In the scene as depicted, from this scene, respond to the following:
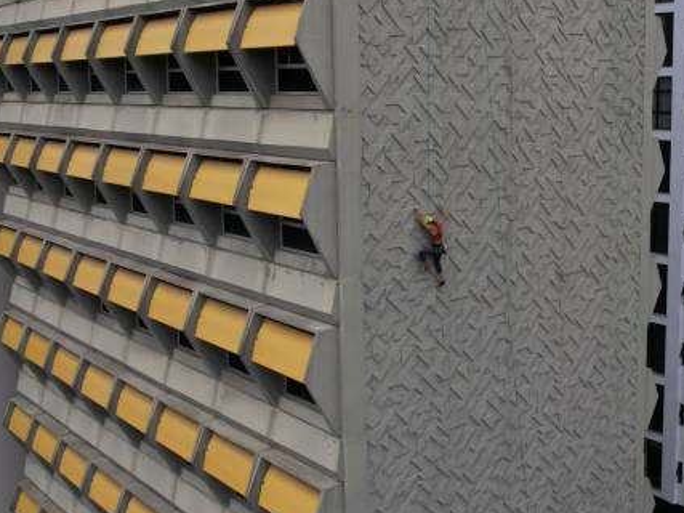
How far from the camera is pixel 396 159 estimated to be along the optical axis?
17.9m

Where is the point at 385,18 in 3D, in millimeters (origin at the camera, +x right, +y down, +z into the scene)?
(844, -4637, 17255)

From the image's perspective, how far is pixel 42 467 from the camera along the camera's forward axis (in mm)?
31948

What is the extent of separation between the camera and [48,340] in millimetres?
29279

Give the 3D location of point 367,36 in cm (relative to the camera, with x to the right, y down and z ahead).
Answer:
(50, -422, 1702)

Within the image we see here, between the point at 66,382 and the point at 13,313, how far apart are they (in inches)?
202

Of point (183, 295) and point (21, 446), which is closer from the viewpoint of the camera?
point (183, 295)

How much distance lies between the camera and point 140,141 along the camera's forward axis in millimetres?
23045

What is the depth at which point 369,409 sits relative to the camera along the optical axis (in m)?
18.2

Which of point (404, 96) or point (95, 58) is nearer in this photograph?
point (404, 96)

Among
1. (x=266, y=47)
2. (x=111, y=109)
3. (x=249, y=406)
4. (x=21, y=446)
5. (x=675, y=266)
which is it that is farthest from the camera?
(x=675, y=266)

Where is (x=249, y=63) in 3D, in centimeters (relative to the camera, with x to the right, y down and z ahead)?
(-183, -385, 1802)

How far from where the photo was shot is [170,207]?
23208 millimetres

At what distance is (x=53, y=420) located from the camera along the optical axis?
1194 inches

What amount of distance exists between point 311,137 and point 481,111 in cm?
431

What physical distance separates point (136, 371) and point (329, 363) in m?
9.08

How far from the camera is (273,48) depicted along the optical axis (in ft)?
59.7

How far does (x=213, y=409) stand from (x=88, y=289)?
21.1 feet

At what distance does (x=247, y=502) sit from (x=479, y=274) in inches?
277

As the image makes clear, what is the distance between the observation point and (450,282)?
1922 cm

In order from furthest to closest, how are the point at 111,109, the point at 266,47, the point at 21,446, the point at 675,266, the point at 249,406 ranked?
the point at 675,266, the point at 21,446, the point at 111,109, the point at 249,406, the point at 266,47

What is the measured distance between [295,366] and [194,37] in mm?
7384
